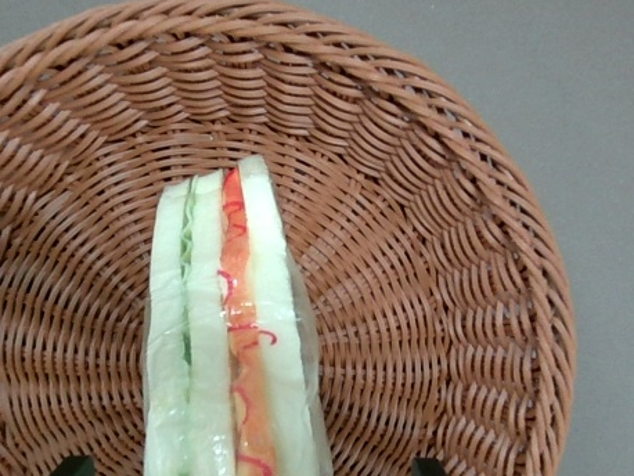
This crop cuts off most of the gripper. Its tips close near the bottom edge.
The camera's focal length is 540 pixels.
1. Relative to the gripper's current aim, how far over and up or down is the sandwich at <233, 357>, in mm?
left 7 and up 33
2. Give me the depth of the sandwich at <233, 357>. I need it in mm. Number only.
161
